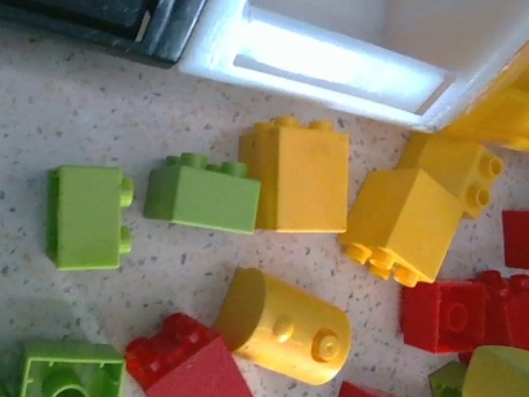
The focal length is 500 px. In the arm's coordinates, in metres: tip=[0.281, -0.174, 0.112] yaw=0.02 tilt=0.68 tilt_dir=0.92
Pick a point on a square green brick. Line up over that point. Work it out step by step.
Square green brick: pixel (72, 379)
Going straight down, the gripper lands at: (93, 289)
Error right in the image ≈ -0.012 m
Error up in the image ≈ -0.026 m
Image right, in the arm's axes = (cos(yaw), sin(yaw)) = (cos(0.02), sin(0.02)) = (1.000, 0.020)
Image up, in the arm's axes = (-sin(yaw), cos(yaw)) = (-0.020, 1.000)
Move = error right × image right + error up × image up = -0.012 × (1.000, 0.020) + (-0.026) × (-0.020, 1.000) = (-0.011, -0.026) m
Goal = tip + move = (0.281, -0.174) + (-0.011, -0.026) = (0.270, -0.200) m
Length of the move = √((-0.011)² + (-0.026)²) = 0.028 m
Already lined up (within 0.02 m)? 0.028 ≥ 0.02, so no
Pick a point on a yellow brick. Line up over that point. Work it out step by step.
Yellow brick: pixel (299, 161)
Going straight down, the gripper lands at: (93, 289)
Error right in the image ≈ 0.067 m
Error up in the image ≈ 0.047 m
Image right, in the arm's axes = (cos(yaw), sin(yaw)) = (cos(0.02), sin(0.02)) = (1.000, 0.020)
Image up, in the arm's axes = (-sin(yaw), cos(yaw)) = (-0.020, 1.000)
Move = error right × image right + error up × image up = 0.067 × (1.000, 0.020) + 0.047 × (-0.020, 1.000) = (0.066, 0.048) m
Goal = tip + move = (0.281, -0.174) + (0.066, 0.048) = (0.347, -0.126) m
Length of the move = √(0.066² + 0.048²) = 0.082 m
Already lined up (within 0.02 m)? 0.082 ≥ 0.02, so no
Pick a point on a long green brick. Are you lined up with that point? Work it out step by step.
Long green brick: pixel (86, 239)
Going straight down, the gripper lands at: (93, 289)
Error right in the image ≈ -0.010 m
Error up in the image ≈ 0.020 m
Image right, in the arm's axes = (cos(yaw), sin(yaw)) = (cos(0.02), sin(0.02)) = (1.000, 0.020)
Image up, in the arm's axes = (-sin(yaw), cos(yaw)) = (-0.020, 1.000)
Move = error right × image right + error up × image up = -0.010 × (1.000, 0.020) + 0.020 × (-0.020, 1.000) = (-0.010, 0.020) m
Goal = tip + move = (0.281, -0.174) + (-0.010, 0.020) = (0.271, -0.154) m
Length of the move = √((-0.010)² + 0.020²) = 0.022 m
Lined up (within 0.02 m)? 0.022 ≥ 0.02, so no
